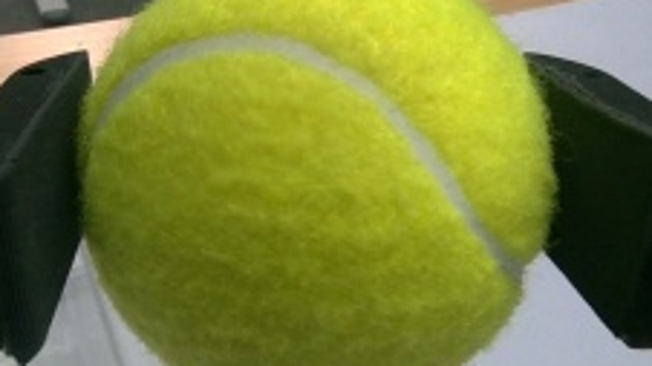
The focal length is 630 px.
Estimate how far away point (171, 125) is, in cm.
8.0
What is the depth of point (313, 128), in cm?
7.6
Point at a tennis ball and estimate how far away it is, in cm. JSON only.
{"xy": [307, 171], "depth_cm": 7.6}
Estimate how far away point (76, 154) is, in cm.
9.8
